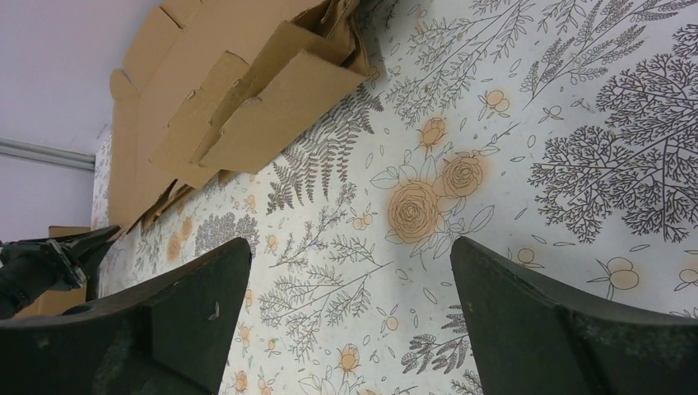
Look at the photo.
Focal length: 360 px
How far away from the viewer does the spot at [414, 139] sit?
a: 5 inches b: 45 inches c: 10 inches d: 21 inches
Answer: c
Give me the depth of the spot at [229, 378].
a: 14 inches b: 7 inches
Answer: a
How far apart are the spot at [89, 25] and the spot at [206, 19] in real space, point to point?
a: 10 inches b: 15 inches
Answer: a
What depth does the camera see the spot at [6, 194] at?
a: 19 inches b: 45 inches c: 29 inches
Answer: c
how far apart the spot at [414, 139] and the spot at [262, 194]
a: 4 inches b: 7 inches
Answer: b
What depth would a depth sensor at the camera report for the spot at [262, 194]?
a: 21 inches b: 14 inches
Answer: b
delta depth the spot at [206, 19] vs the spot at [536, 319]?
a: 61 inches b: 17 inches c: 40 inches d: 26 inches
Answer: b
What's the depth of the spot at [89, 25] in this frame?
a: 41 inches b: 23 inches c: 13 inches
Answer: b
